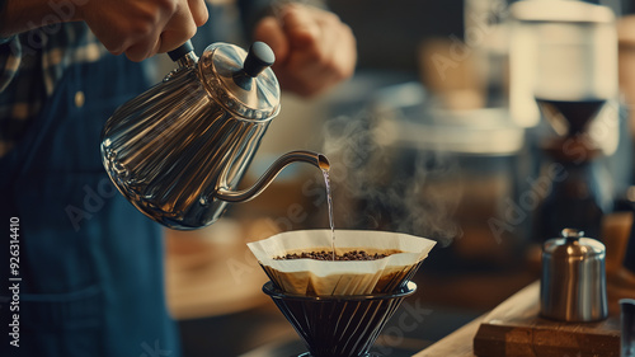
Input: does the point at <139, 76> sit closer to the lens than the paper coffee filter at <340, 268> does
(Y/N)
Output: N
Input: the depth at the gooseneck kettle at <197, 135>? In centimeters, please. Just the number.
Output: 97.4
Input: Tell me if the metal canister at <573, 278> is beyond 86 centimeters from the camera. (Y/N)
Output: Y
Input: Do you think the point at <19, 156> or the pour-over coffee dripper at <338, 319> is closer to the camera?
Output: pour-over coffee dripper at <338, 319>
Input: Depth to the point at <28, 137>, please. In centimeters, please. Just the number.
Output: 123.3
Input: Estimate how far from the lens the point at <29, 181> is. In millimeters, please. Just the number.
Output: 1259
